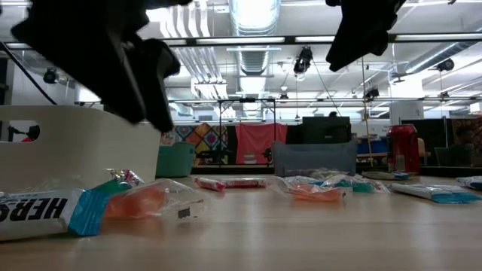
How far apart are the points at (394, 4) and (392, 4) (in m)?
0.003
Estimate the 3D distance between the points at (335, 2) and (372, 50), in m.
0.102
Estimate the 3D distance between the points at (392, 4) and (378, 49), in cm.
8.2
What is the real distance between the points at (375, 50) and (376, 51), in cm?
0.3
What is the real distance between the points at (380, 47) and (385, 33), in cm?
2.1
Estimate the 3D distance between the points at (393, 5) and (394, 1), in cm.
0.9
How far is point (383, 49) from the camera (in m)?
0.399
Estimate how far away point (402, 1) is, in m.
0.328
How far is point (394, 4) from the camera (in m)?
0.317
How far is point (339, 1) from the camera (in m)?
0.388
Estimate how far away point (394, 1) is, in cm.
31.4
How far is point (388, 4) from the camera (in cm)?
32.5
